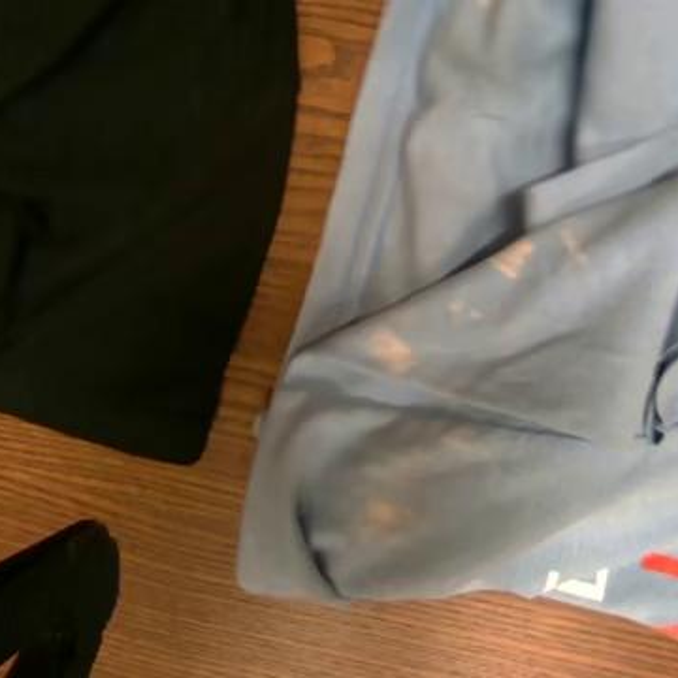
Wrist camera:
[request] The gripper tips — how far from the cloth at [656, 322] (centimetres)? Roughly is fine. Format: JSON
[reply] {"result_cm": 15}
[request] left or right to line up w/ the black garment at [53, 134]? Format: JSON
[reply] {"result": "left"}
[request] Please estimate how far the black garment at [53, 134] lies ahead of the gripper tips along its pointing axis. (in centimetres) Roughly is fine. Format: JSON
[reply] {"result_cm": 17}
